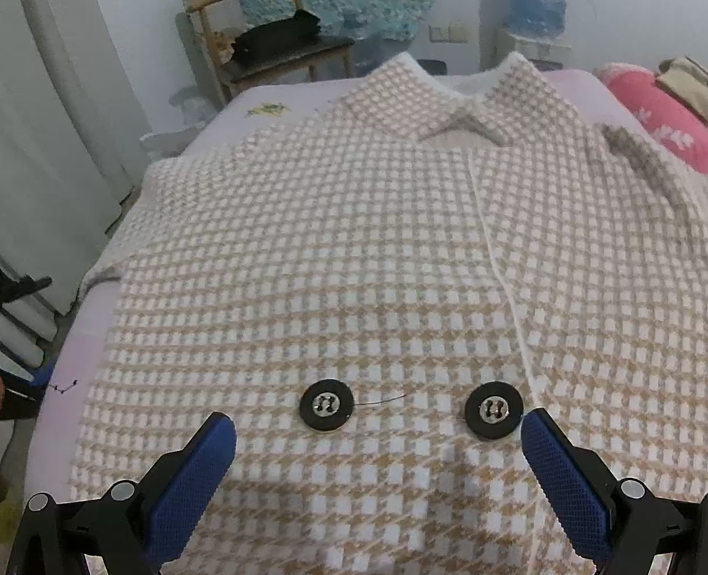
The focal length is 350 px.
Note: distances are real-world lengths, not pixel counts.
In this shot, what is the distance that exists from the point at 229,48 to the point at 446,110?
119.0cm

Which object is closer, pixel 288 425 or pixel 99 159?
pixel 288 425

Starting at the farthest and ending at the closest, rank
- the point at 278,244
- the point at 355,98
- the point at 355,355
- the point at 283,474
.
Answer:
the point at 355,98 > the point at 278,244 > the point at 355,355 > the point at 283,474

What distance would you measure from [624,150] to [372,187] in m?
0.214

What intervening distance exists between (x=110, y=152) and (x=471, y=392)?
155.5 cm

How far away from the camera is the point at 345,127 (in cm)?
29.6

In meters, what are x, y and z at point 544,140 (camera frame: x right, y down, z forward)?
(0.157, -0.128, 0.249)

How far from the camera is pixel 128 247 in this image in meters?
0.264

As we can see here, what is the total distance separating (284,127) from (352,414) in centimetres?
28.3

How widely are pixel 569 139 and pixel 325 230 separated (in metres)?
0.218

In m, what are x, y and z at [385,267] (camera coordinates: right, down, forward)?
(0.017, -0.011, 0.189)

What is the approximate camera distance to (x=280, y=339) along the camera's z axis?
179 millimetres

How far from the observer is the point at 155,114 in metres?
1.107

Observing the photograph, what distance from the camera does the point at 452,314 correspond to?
16.2cm

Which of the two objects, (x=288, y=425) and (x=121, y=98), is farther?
(x=121, y=98)

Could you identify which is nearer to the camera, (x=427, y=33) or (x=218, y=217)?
(x=218, y=217)

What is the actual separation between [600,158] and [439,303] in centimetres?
20.2

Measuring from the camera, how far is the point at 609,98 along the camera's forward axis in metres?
0.291

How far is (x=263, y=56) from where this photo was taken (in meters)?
0.839

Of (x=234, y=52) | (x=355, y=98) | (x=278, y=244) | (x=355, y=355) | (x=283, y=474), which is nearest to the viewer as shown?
(x=283, y=474)

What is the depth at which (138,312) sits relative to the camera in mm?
209

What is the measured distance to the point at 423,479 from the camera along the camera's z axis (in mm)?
120

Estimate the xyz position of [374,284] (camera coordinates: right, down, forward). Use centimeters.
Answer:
(1.1, -0.1, 18.2)
